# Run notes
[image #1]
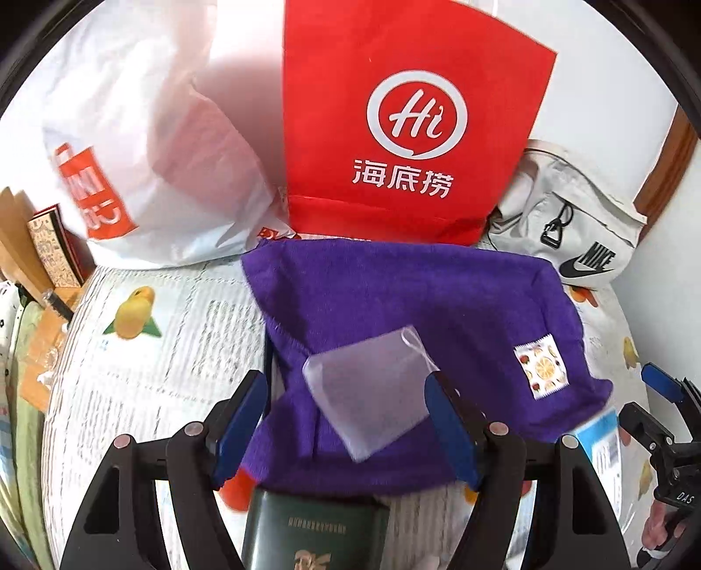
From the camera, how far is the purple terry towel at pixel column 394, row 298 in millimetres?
approx. 259 millimetres

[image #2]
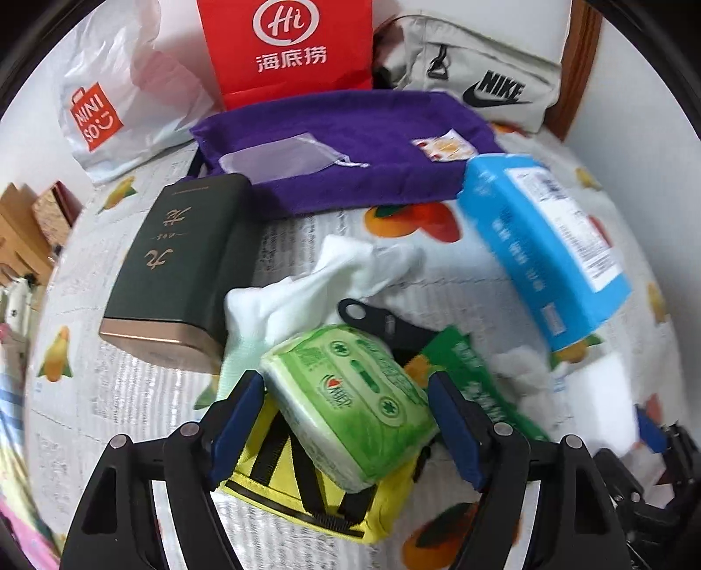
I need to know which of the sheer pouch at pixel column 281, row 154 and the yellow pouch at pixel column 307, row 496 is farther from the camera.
the sheer pouch

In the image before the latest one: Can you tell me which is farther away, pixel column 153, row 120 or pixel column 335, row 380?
pixel column 335, row 380

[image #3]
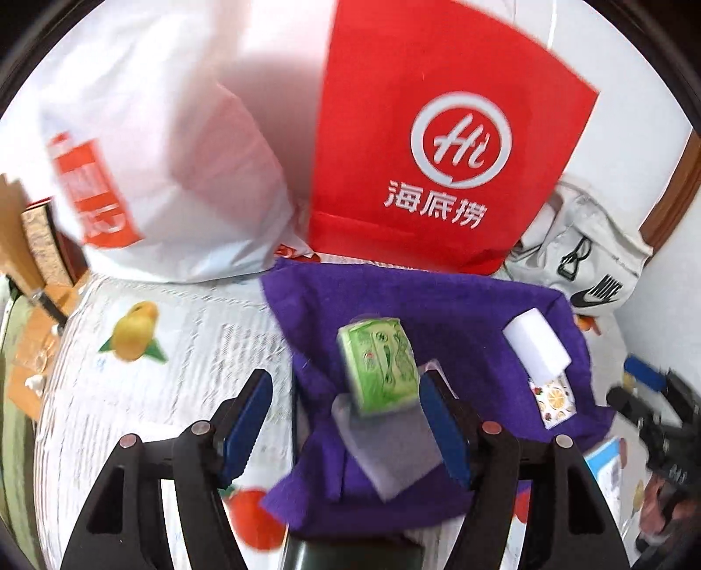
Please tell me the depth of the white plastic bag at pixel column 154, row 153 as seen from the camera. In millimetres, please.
approx. 100 millimetres

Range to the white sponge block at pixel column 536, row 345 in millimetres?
approx. 227 millimetres

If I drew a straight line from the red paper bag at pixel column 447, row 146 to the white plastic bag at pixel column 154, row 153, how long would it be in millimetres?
approx. 201 millimetres

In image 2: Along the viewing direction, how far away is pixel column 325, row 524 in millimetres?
approx. 95 millimetres

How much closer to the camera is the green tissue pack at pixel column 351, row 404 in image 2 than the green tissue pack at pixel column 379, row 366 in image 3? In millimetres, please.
97 millimetres

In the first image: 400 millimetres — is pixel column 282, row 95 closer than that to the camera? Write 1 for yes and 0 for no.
1

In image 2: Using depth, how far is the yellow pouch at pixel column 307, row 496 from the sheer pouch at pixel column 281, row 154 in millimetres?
approx. 286 millimetres

